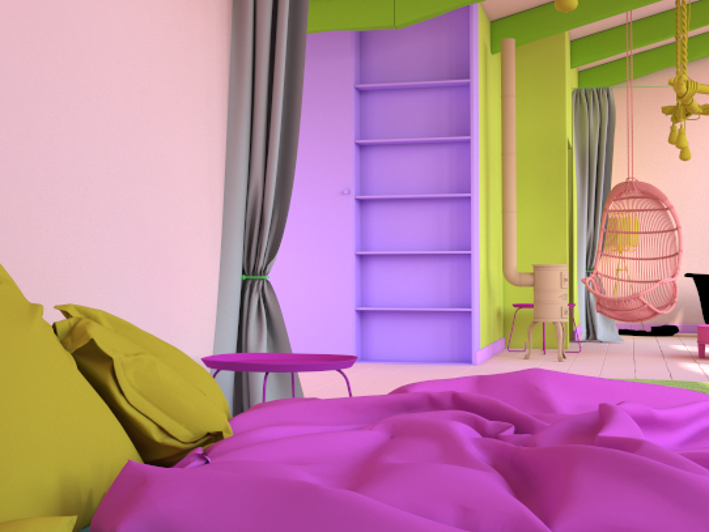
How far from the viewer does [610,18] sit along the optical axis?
474 inches

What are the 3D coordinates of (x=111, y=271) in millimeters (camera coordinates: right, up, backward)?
(-845, -19, -3998)

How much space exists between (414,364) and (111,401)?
6992 mm

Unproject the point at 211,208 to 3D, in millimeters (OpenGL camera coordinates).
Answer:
(-619, 248, -4979)

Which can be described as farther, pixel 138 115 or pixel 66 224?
pixel 138 115

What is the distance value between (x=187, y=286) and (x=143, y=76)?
3.00ft

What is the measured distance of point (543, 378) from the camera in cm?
333

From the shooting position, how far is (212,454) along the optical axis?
2582 millimetres

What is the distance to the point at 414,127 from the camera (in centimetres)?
991

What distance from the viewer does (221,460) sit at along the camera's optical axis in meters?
2.49

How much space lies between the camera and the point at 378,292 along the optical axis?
9.98 m

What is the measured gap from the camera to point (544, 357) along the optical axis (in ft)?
34.4

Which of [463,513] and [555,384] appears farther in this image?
[555,384]

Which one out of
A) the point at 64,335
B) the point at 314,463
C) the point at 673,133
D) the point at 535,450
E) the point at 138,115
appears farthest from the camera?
the point at 673,133

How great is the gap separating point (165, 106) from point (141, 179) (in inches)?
14.9

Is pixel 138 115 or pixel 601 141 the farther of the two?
pixel 601 141

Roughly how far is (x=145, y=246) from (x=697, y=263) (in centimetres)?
1127

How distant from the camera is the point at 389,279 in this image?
9956mm

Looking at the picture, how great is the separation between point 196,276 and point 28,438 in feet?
8.60

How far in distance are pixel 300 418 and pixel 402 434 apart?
0.41m

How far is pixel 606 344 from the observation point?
40.3 ft

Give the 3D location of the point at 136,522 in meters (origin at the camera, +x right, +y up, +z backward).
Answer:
(-0.39, -0.45, -2.05)

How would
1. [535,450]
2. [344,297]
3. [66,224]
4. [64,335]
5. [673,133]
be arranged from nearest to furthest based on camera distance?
1. [535,450]
2. [64,335]
3. [66,224]
4. [344,297]
5. [673,133]
